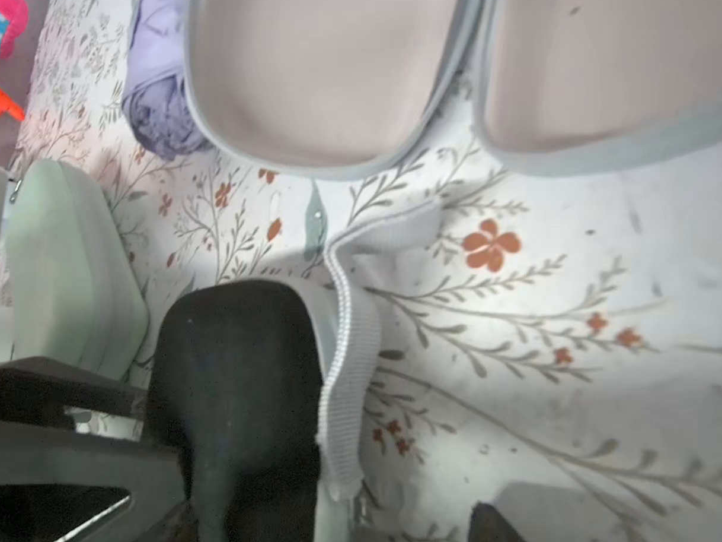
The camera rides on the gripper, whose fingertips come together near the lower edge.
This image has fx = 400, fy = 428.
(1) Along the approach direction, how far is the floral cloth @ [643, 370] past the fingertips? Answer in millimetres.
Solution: 7 mm
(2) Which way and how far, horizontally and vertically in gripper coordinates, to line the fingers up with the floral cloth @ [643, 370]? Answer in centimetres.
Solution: 6.5 cm to the right, 3.9 cm up
